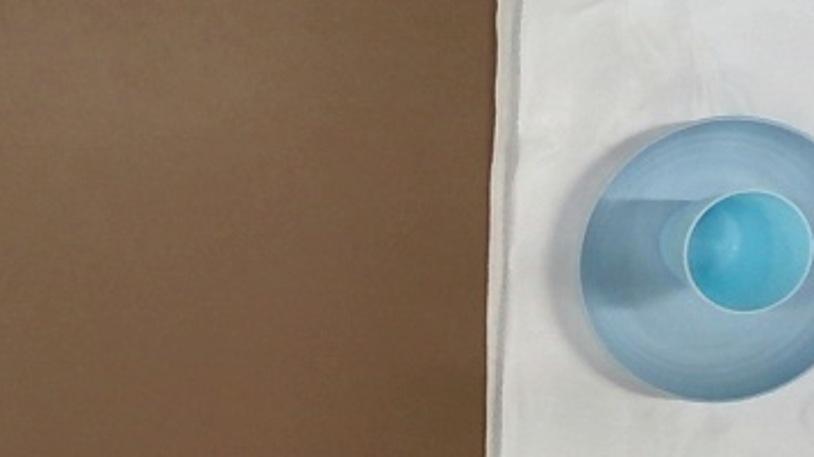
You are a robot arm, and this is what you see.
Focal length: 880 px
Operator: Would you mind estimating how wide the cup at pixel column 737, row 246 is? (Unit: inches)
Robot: Somewhere near 3.9 in.
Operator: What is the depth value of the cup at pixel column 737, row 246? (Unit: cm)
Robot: Maybe 59.3 cm.
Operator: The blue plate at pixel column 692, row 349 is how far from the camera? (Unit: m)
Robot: About 0.626 m.
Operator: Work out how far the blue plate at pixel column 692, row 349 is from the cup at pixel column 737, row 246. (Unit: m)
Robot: It comes to 0.080 m.
